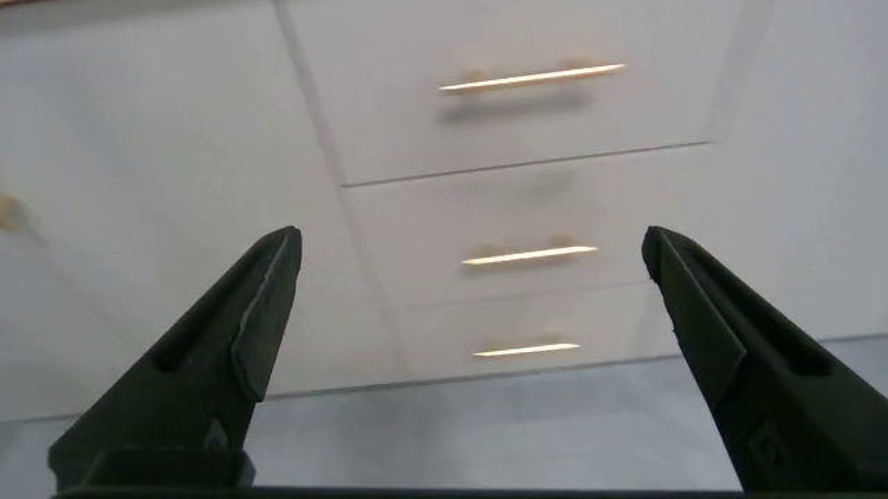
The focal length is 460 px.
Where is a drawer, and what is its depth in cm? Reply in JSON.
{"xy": [390, 49], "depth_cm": 38.4}
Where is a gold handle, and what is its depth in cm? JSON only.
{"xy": [479, 83], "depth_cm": 39.8}
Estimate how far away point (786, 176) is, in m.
0.500
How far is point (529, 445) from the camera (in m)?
0.791
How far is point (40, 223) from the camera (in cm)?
49.9
